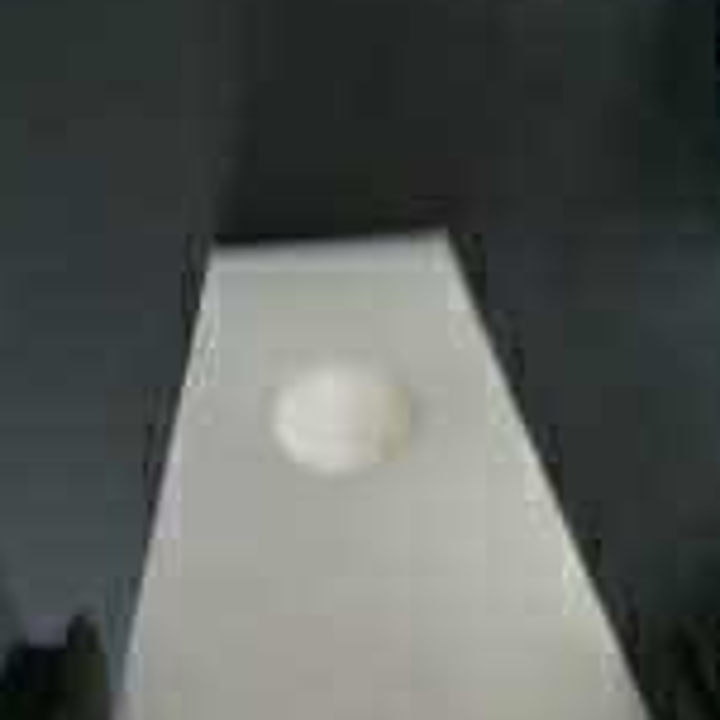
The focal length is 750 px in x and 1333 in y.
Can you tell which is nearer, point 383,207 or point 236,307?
point 236,307

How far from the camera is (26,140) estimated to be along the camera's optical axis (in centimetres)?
17.6

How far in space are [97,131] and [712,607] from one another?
17.6 centimetres

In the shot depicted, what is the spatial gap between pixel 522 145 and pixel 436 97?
23mm

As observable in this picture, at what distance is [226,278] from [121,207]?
0.049 metres

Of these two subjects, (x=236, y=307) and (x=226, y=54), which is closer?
(x=236, y=307)

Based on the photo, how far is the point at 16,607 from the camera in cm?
19.2

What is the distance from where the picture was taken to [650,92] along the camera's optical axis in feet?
0.617

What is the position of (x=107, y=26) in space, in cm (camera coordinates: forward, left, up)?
(17.4, 5.9, 4.4)

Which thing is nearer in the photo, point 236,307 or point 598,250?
point 236,307

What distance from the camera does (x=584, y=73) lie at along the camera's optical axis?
0.609ft

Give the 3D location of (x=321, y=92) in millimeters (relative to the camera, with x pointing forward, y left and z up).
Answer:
(181, 9, 36)

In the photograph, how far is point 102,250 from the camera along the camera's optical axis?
0.595 feet

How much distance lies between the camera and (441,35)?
181mm

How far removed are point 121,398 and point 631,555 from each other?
0.136 metres

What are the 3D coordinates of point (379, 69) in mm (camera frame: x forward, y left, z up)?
(181, -5, 40)

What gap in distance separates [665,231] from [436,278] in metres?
0.080

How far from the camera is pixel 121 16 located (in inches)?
6.84

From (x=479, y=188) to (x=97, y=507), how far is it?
0.349 ft

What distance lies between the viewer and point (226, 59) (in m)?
0.178

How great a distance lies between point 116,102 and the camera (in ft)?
0.579
